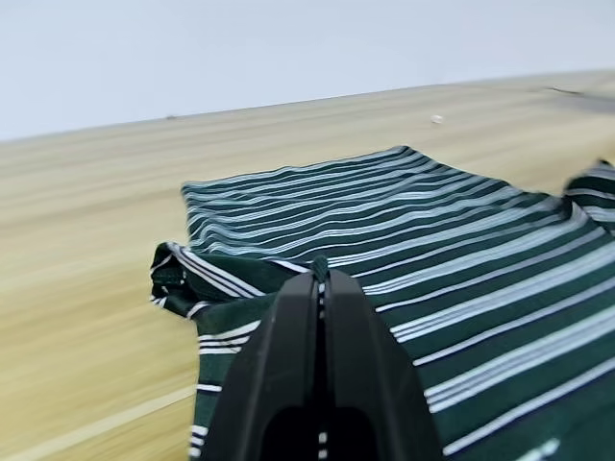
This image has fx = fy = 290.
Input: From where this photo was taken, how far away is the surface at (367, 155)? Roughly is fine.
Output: ~41 cm
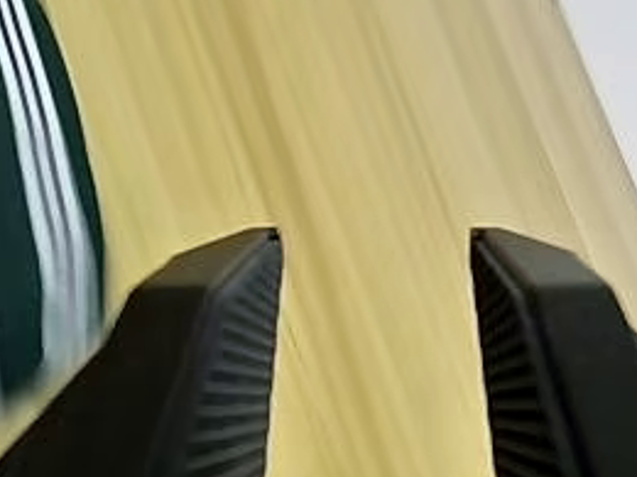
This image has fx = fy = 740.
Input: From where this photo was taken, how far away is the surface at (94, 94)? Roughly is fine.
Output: ~20 cm
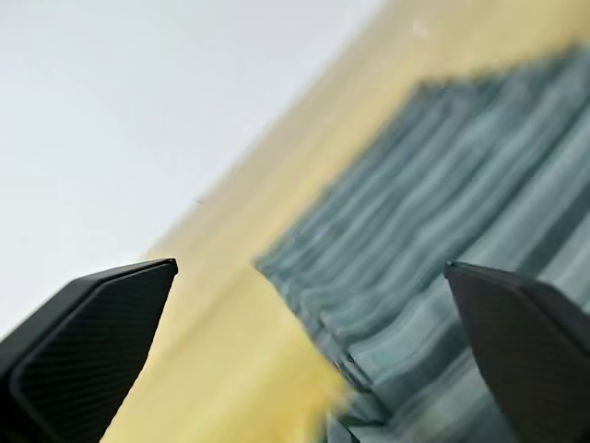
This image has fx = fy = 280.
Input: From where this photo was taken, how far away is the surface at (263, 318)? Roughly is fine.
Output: ~27 cm
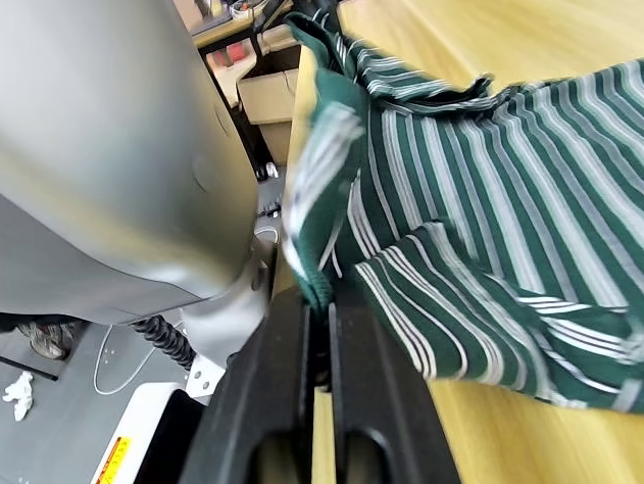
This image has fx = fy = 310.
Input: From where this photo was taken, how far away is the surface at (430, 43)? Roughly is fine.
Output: ~49 cm
